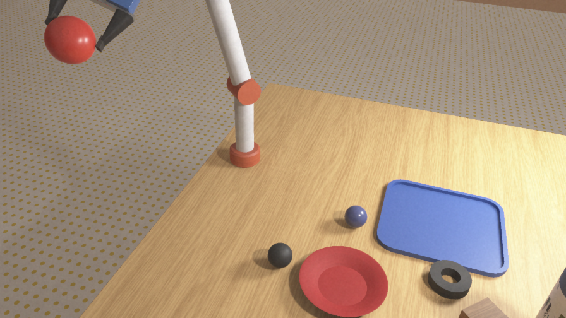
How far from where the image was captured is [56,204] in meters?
1.928

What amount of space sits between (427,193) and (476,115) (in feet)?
6.368

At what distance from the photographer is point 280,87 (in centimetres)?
133.0

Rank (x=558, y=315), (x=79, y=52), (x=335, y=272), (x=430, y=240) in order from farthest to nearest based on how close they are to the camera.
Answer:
1. (x=430, y=240)
2. (x=335, y=272)
3. (x=79, y=52)
4. (x=558, y=315)

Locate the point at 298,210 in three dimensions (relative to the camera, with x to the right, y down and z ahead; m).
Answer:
(0.031, 0.102, 0.897)

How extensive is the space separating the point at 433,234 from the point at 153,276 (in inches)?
20.09

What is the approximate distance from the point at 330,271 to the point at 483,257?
28.1 cm

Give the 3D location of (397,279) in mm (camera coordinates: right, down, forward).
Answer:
(194, 204, 766)

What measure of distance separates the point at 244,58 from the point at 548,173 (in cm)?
73.0

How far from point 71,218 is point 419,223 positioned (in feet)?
4.952

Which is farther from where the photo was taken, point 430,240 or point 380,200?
point 380,200

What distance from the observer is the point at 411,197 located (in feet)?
3.070

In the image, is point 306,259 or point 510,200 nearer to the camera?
point 306,259

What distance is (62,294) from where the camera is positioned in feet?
5.107

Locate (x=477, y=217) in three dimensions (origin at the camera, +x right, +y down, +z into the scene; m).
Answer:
(0.385, 0.117, 0.892)

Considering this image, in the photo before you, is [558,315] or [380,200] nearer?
[558,315]

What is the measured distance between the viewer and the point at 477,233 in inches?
33.71

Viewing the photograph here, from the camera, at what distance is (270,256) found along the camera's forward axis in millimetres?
759

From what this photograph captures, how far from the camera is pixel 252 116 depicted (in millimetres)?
957

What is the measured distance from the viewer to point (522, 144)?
112.2 centimetres

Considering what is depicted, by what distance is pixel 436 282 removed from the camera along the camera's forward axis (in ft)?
2.424

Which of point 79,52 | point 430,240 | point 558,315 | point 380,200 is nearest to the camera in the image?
point 558,315

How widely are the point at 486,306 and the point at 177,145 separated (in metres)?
1.861
